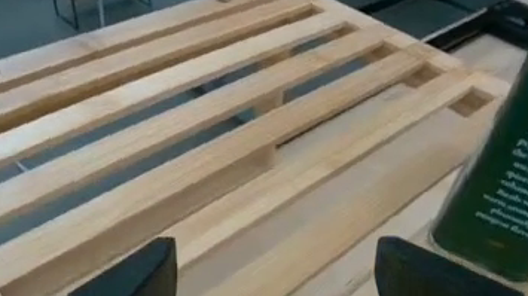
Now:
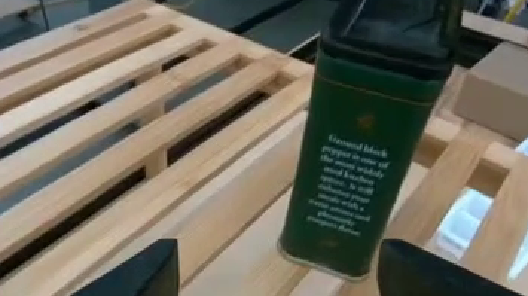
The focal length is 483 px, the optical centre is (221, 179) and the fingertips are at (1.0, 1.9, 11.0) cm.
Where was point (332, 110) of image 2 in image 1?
out of view
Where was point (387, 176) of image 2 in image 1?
out of view
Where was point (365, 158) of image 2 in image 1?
out of view
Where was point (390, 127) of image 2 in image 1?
out of view
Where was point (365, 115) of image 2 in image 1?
out of view
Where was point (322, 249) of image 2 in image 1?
[485, 248]
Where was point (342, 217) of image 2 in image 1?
[519, 218]
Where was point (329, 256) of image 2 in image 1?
[491, 257]
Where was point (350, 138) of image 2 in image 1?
out of view
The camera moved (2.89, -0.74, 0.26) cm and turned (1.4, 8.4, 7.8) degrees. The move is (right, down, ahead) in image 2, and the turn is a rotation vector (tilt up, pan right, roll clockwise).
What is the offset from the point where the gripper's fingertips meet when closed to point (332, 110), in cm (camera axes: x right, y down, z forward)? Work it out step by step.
Same point in image 1: out of view, so can't triangulate
Estimated depth ≈ 12.4 cm
Right of the camera = (x - centre x) · depth / focal length = (332 - 221) · 12.4 / 483 = 2.8 cm
Down from the camera = (y - centre y) · depth / focal length = (110 - 179) · 12.4 / 483 = -1.8 cm
From the fingertips = (right, down, depth) - fingertips = (2.8, -1.8, 12.4) - (1.0, 1.9, 11.0) = (1.8, -3.7, 1.4) cm
Between the fingers? no
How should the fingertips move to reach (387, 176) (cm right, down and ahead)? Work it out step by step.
Same point in image 1: out of view, so can't triangulate
Estimated depth ≈ 13.1 cm
Right of the camera = (x - centre x) · depth / focal length = (387 - 221) · 13.1 / 483 = 4.5 cm
Down from the camera = (y - centre y) · depth / focal length = (176 - 179) · 13.1 / 483 = -0.1 cm
From the fingertips = (right, down, depth) - fingertips = (4.5, -0.1, 13.1) - (1.0, 1.9, 11.0) = (3.5, -2.0, 2.1) cm
Between the fingers? no
